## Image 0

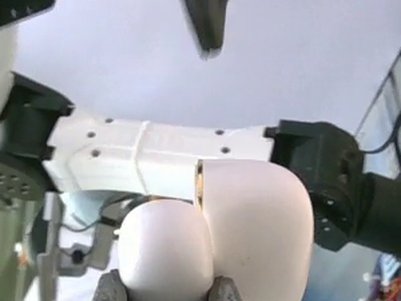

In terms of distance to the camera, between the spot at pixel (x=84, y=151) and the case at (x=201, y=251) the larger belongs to the spot at pixel (x=84, y=151).
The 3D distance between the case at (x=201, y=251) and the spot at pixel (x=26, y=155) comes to 40.0 cm.
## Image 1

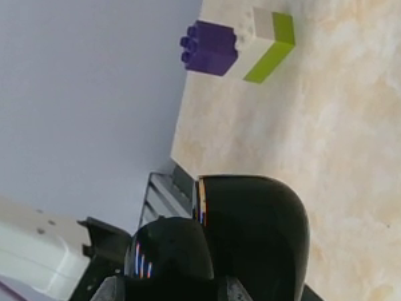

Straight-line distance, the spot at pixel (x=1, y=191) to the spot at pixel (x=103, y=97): 19.0 cm.
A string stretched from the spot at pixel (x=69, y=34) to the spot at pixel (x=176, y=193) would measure 25.1 cm.
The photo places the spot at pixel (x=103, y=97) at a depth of 80.2 cm.
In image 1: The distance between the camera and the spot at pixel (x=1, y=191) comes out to 79.1 cm.
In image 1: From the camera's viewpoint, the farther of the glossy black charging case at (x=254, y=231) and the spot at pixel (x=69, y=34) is the spot at pixel (x=69, y=34).
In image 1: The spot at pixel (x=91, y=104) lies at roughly 80.0 cm from the camera.
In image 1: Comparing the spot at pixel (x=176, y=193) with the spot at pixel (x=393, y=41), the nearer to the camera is the spot at pixel (x=393, y=41).
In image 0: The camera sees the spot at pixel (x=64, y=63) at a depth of 80.9 cm.
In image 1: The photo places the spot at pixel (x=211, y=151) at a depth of 64.8 cm.
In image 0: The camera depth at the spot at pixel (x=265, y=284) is 14.4 cm.
